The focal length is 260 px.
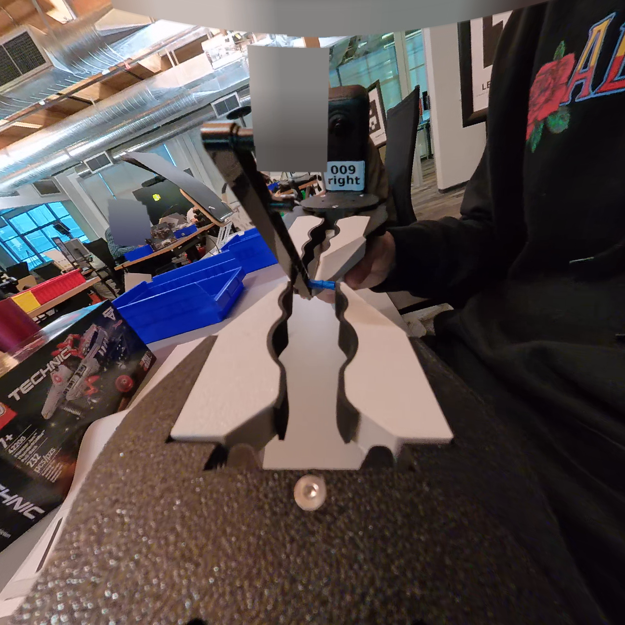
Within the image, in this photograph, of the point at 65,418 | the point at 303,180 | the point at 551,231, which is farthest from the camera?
the point at 303,180

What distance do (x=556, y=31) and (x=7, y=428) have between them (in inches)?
22.45

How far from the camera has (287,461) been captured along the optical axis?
24.0cm

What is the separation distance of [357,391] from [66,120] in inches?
289.84

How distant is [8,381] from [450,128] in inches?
173.14

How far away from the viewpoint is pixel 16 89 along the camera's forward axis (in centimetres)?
276.8

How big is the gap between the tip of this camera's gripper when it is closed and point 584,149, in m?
0.197

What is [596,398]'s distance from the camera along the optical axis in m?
0.153

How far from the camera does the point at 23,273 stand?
3.752 metres

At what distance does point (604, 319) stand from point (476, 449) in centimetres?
18.6

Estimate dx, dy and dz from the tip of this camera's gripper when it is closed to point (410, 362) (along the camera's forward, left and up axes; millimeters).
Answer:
(-67, -32, -31)

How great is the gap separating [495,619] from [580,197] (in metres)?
0.239

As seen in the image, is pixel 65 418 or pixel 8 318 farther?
pixel 8 318

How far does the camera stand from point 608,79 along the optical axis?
0.151 m

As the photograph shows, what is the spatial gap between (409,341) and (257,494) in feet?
0.222

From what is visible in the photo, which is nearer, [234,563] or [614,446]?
[234,563]

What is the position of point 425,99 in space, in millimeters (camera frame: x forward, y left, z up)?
(4183, -1799, 3394)

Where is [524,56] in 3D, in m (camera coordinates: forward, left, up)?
(0.214, -0.173, 0.209)

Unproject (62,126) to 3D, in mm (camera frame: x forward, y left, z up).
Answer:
(4788, 4556, 3391)

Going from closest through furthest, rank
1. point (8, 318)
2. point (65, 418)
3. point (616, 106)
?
point (616, 106), point (65, 418), point (8, 318)

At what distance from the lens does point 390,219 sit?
1.128 m

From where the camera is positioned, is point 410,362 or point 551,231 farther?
point 551,231

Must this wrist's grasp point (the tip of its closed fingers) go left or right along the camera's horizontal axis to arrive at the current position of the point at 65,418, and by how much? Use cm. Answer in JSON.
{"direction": "left", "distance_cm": 29.9}

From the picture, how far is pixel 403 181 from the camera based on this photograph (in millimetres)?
1071

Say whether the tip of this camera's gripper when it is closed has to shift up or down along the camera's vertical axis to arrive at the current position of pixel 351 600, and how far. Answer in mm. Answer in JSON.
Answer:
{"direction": "down", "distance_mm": 57}

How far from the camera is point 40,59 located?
2644 mm

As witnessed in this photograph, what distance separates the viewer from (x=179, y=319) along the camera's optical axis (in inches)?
22.26
